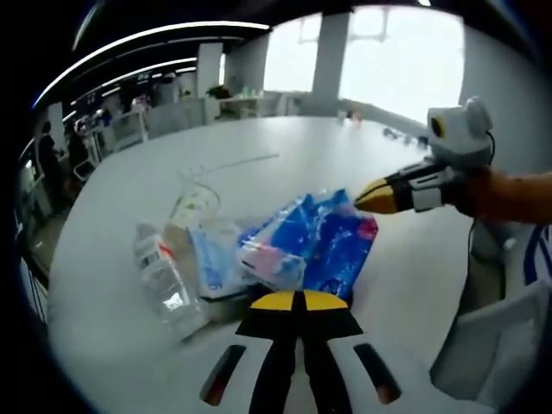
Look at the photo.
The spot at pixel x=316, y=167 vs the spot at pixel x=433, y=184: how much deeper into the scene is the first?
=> Roughly 0.335 m.
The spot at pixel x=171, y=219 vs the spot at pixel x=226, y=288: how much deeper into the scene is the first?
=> Roughly 0.051 m.
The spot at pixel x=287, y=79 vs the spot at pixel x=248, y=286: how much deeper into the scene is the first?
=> Roughly 2.882 m.
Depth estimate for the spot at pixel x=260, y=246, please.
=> Roughly 0.148 m.
